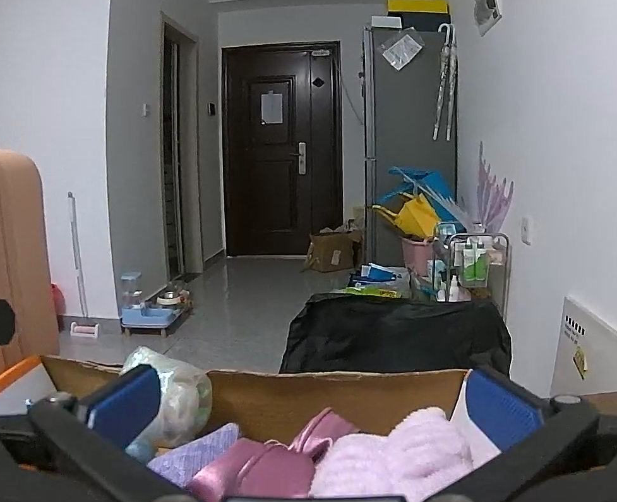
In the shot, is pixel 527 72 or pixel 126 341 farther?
pixel 126 341

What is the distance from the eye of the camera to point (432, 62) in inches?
101.16

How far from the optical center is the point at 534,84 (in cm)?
137.9

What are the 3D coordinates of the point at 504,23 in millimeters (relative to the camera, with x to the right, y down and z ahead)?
(779, -913, 1612)

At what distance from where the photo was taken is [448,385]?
294 millimetres

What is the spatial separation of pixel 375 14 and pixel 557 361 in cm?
387.0

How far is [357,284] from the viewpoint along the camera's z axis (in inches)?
104.66

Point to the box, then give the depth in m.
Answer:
[347, 393], 0.300 m

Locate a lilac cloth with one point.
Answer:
(194,457)

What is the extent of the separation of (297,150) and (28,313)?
423.2 cm

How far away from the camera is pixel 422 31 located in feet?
8.505

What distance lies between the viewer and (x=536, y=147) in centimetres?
141.4

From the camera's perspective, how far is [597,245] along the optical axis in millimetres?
1016

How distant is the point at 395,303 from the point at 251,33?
397.9 centimetres

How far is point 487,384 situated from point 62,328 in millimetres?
3000

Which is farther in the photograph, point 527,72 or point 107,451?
point 527,72

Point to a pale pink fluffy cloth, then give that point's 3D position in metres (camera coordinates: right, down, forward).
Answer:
[395,459], at (0.030, 0.071, 0.148)

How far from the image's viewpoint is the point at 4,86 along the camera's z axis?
2350 millimetres

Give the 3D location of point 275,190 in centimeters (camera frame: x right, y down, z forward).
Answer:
(-32.6, -58.6, 455.5)

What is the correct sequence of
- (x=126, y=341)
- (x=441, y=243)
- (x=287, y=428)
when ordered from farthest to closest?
(x=126, y=341) > (x=441, y=243) > (x=287, y=428)
